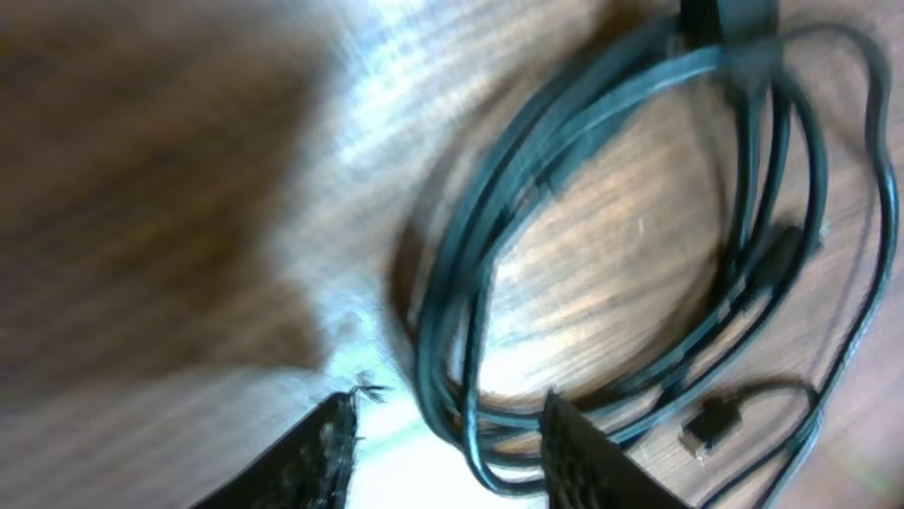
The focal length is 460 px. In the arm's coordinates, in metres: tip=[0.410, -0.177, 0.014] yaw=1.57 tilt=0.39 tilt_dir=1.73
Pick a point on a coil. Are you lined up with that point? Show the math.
Coil: at (480, 242)
Going straight down, the gripper lands at: (420, 367)
Error right in the picture ≈ 0.015 m
Error up in the picture ≈ 0.031 m
Picture right, in the arm's axes = (cos(yaw), sin(yaw)) = (cos(1.57), sin(1.57)) = (0.001, 1.000)
Picture up, in the arm's axes = (-sin(yaw), cos(yaw)) = (-1.000, 0.001)
Move = error right × picture right + error up × picture up = 0.015 × (0.001, 1.000) + 0.031 × (-1.000, 0.001) = (-0.031, 0.015) m
Goal = tip + move = (0.410, -0.177) + (-0.031, 0.015) = (0.379, -0.162) m
Length of the move = √((-0.031)² + 0.015²) = 0.034 m
Lined up (within 0.02 m)? 0.034 ≥ 0.02, so no
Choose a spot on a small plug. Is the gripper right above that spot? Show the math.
Small plug: at (712, 422)
Going straight down, the gripper lands at: (420, 367)
Error right in the picture ≈ 0.122 m
Error up in the picture ≈ -0.062 m
Picture right, in the arm's axes = (cos(yaw), sin(yaw)) = (cos(1.57), sin(1.57)) = (0.001, 1.000)
Picture up, in the arm's axes = (-sin(yaw), cos(yaw)) = (-1.000, 0.001)
Move = error right × picture right + error up × picture up = 0.122 × (0.001, 1.000) + (-0.062) × (-1.000, 0.001) = (0.062, 0.122) m
Goal = tip + move = (0.410, -0.177) + (0.062, 0.122) = (0.472, -0.055) m
Length of the move = √(0.062² + 0.122²) = 0.137 m
Lined up (within 0.02 m)? 0.137 ≥ 0.02, so no
